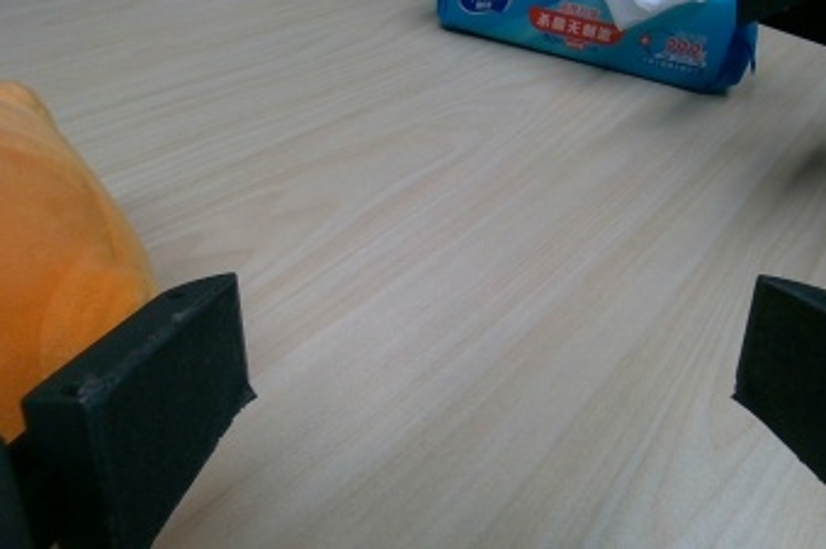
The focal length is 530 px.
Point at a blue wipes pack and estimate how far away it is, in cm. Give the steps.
Position in the image: (533, 8)
Edge pixels: (453, 29), (754, 29)
Size in pixels = 754 - 453 = 301 px
Real size ≈ 18.7 cm
Distance = focal length × real size / size in pixels = 530 × 18.7 / 301 = 32.9 cm
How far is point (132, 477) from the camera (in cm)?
6.1
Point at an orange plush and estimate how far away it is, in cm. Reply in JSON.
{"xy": [37, 261], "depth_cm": 10.1}
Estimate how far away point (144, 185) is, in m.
0.23
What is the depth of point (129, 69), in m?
0.30
